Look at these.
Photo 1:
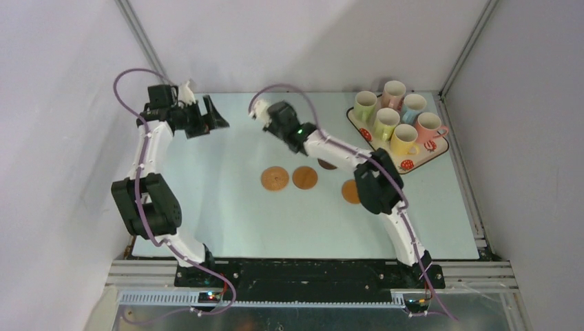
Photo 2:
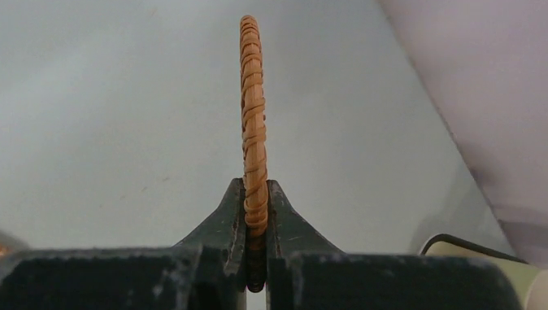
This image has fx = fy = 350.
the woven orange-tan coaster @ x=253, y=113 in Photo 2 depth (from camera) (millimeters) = 93
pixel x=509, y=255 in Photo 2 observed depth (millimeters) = 494
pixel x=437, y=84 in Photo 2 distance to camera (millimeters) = 417
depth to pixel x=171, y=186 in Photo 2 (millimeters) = 252
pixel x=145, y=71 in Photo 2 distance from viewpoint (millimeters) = 242
